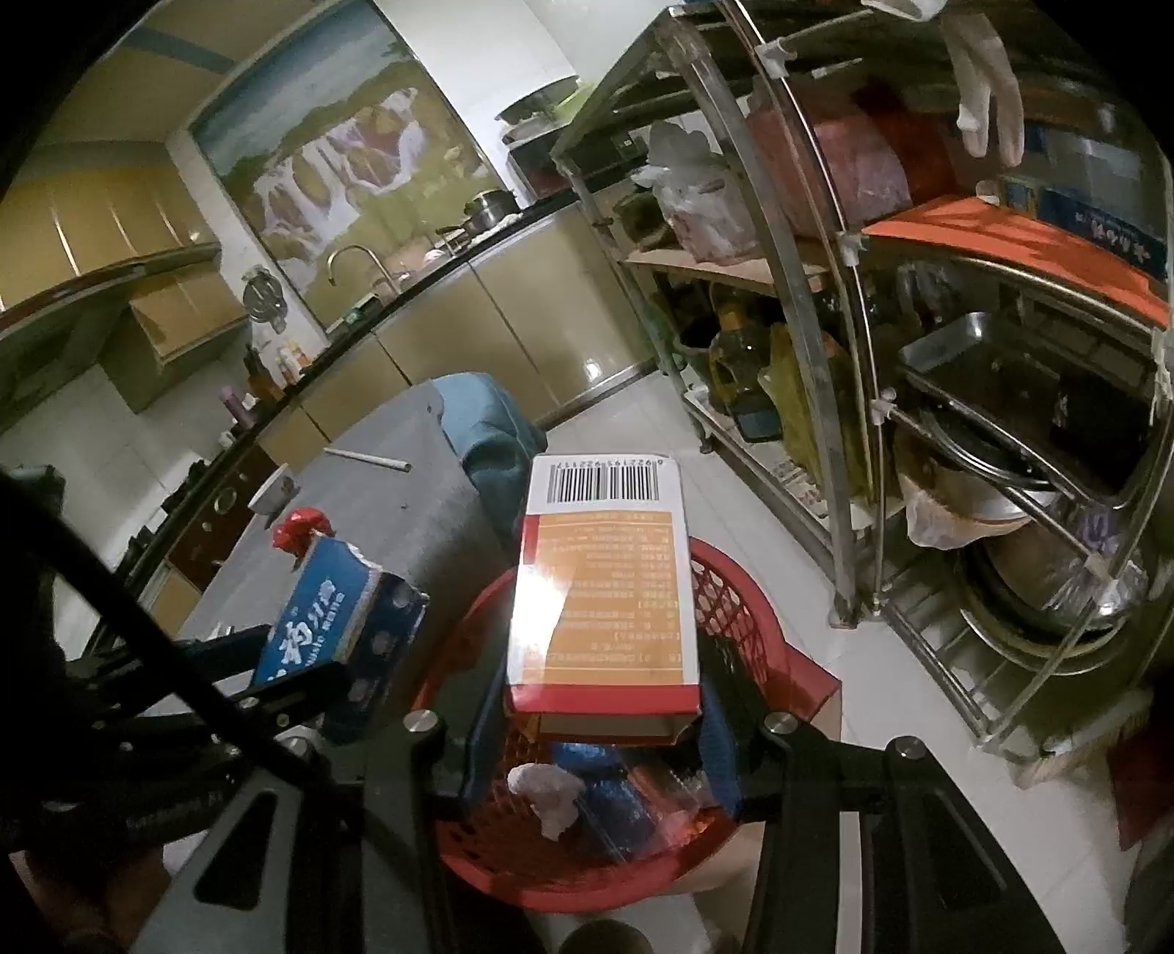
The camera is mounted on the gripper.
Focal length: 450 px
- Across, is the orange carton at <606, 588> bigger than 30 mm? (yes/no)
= Yes.
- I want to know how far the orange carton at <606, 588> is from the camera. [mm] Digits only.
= 110
